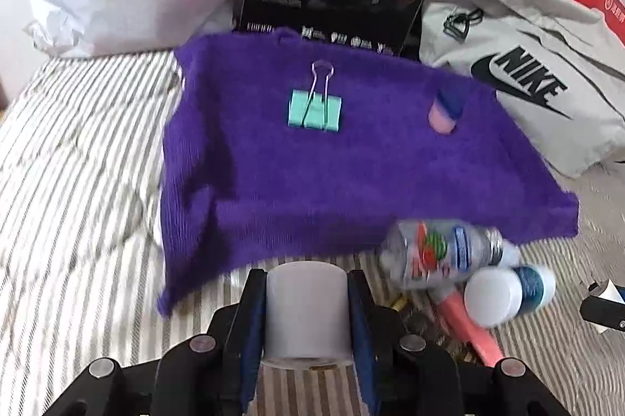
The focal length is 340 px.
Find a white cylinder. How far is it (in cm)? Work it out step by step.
Pixel: (305, 315)
Opposite edges: (265, 317), (348, 313)
Size in the image = sqrt((348 - 265)**2 + (317 - 313)**2) = 83 px
Physical size ~ 2.5 cm
Distance = focal length * physical size / size in the image = 340 * 2.5 / 83 = 10.2 cm
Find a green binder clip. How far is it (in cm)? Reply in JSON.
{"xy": [315, 106], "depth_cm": 26.5}
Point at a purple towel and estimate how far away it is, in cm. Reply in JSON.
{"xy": [338, 175], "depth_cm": 24.3}
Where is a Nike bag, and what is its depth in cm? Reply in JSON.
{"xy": [536, 83], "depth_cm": 32.0}
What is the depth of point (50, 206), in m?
0.174
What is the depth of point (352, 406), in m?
0.144
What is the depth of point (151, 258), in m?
0.174
